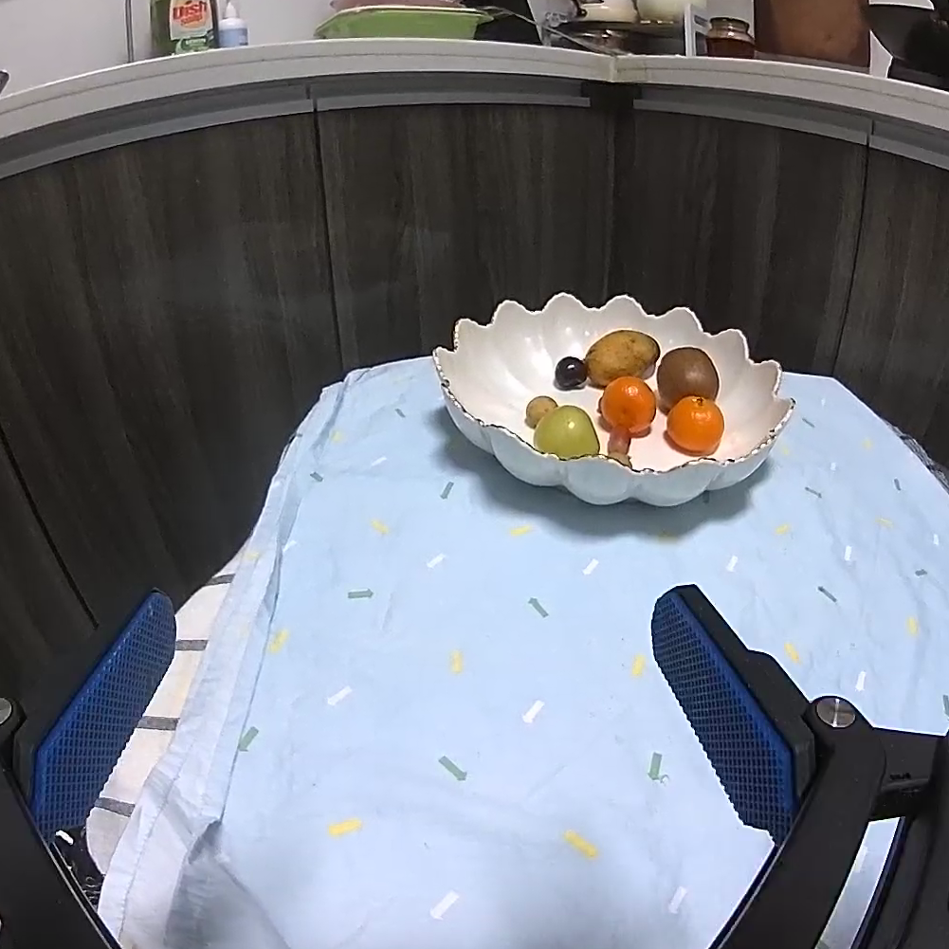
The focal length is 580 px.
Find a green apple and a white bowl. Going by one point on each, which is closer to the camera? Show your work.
Green apple: at (566, 432), depth ≈ 39.4 cm
White bowl: at (497, 368), depth ≈ 51.7 cm
Compare the depths: 39.4 < 51.7
Closer: green apple
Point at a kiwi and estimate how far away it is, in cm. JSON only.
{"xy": [686, 373], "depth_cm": 44.8}
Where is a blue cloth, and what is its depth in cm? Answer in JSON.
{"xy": [515, 727], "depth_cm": 24.8}
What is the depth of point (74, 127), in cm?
41.4
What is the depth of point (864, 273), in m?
0.477
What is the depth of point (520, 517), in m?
0.385
